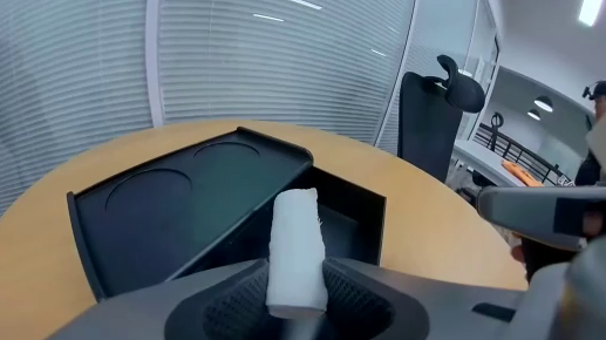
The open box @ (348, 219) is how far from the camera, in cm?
23.5 cm
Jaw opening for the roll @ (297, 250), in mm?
33 mm
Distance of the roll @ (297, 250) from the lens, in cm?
9.8 cm
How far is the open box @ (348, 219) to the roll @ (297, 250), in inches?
6.1 in
